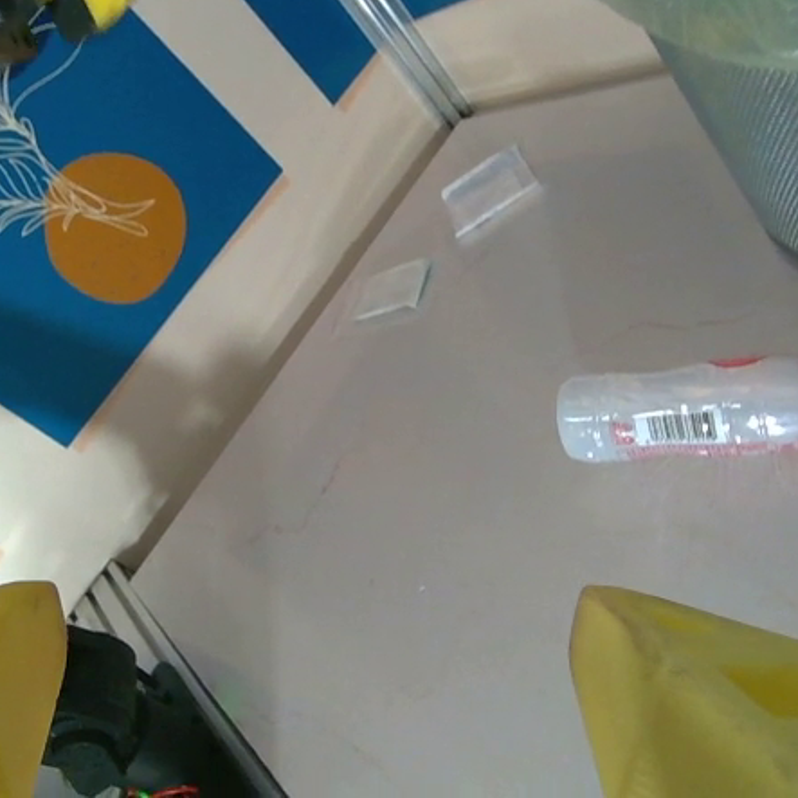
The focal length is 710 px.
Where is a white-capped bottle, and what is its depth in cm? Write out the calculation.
Position in the image: (770, 402)
Edges: (720, 363), (728, 455)
Apparent size = sqrt((728 - 720)^2 + (455 - 363)^2) = 92 px
Actual size ≈ 5.1 cm
Depth = focal length * actual size / apparent size = 710 * 5.1 / 92 = 39.4 cm
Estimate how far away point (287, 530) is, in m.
0.64
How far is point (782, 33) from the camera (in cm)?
26.9
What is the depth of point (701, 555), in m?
0.39
